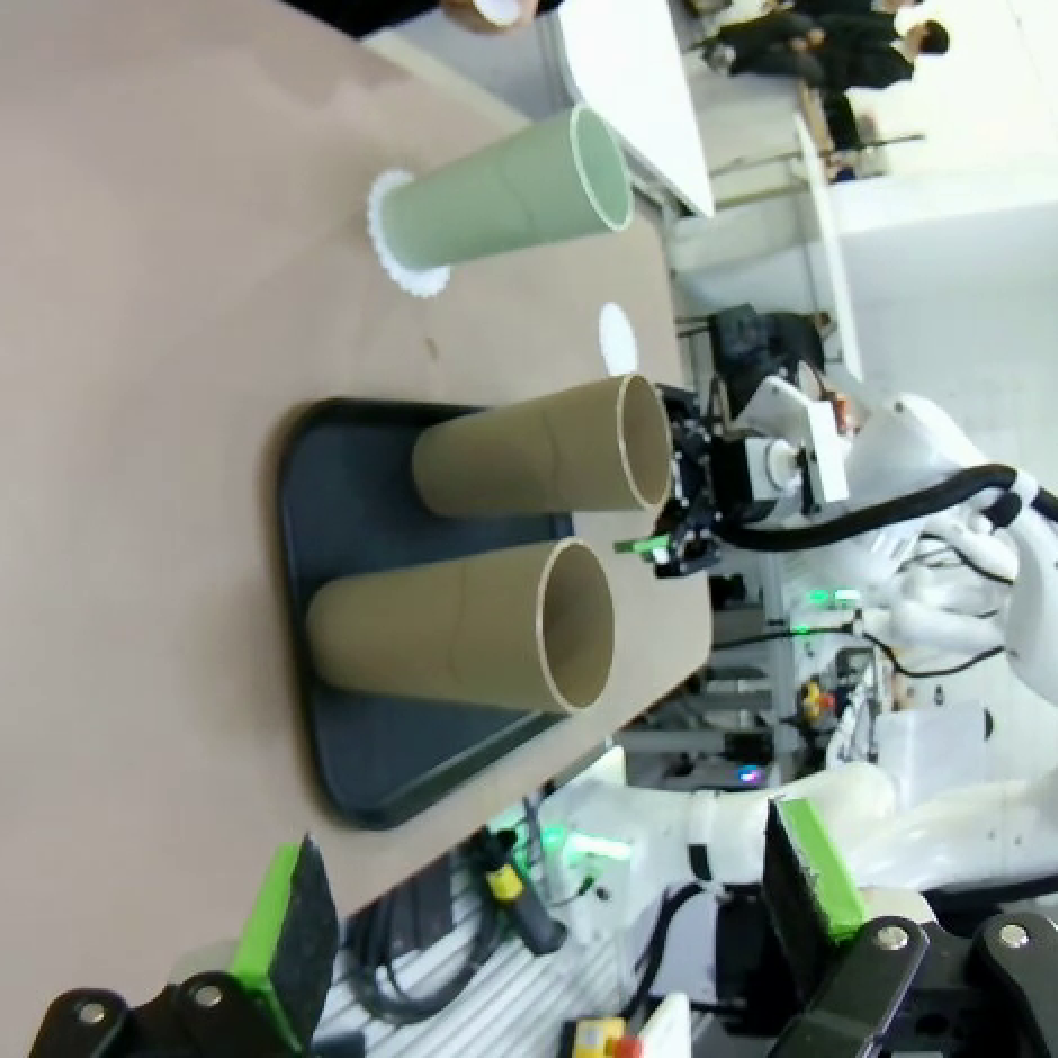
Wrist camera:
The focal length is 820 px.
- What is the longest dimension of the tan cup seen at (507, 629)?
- ~16.6 cm
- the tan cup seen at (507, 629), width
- ~7.1 cm
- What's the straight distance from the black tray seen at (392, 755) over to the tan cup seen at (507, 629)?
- ~18.6 cm
